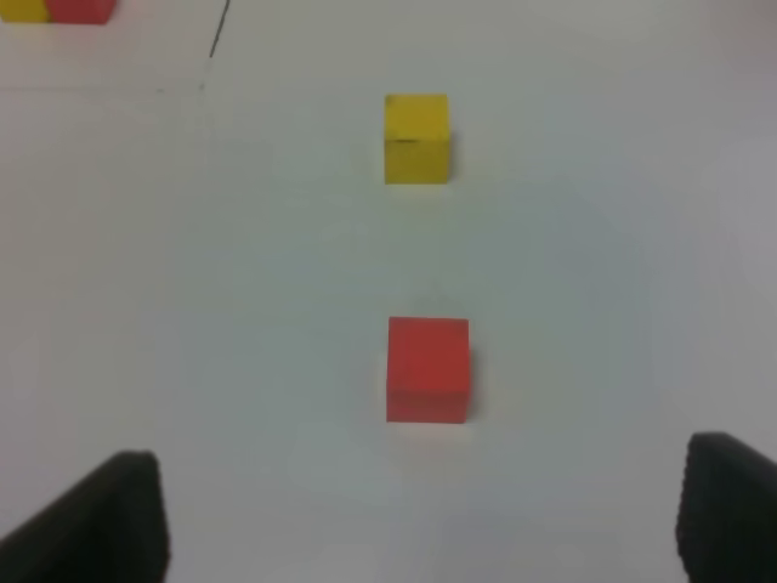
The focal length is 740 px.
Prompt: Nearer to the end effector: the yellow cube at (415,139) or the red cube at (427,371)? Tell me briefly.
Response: Nearer: the red cube

